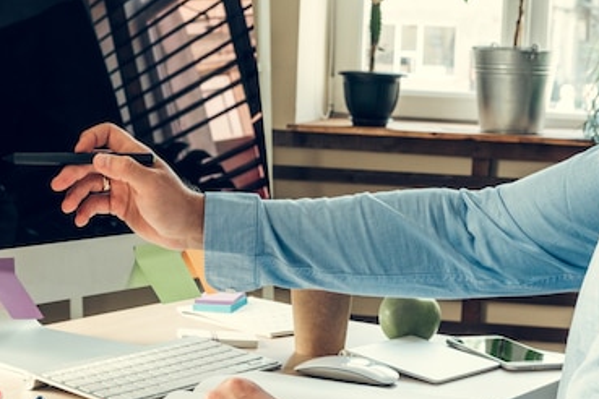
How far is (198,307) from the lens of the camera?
5.50ft

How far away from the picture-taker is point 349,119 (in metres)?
3.16

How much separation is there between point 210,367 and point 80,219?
0.22 meters

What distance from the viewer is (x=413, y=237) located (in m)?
1.43

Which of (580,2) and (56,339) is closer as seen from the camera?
(56,339)

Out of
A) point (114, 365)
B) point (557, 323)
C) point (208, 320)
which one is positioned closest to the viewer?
point (114, 365)

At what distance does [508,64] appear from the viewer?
283 centimetres

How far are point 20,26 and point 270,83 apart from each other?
64.6 inches

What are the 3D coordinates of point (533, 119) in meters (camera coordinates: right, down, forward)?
(0.53, -0.18, 2.87)

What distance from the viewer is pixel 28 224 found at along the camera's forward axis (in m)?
1.33

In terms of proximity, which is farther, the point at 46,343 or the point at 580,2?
the point at 580,2

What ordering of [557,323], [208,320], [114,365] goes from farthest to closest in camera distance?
1. [557,323]
2. [208,320]
3. [114,365]

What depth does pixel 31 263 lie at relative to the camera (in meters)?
1.34

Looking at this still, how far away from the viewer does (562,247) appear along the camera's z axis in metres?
1.39

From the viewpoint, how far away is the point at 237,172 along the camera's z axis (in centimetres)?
156

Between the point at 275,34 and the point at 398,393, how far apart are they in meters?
1.81

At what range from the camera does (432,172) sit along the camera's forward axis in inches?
115

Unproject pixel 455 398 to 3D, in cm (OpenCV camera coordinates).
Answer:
(16, 20, 128)

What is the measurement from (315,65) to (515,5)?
511 millimetres

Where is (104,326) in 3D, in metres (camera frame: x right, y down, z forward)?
(-0.25, 0.16, 1.57)

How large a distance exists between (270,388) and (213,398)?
8.3 inches

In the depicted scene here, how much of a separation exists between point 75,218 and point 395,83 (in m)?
1.64

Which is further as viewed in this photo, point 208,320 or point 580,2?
point 580,2
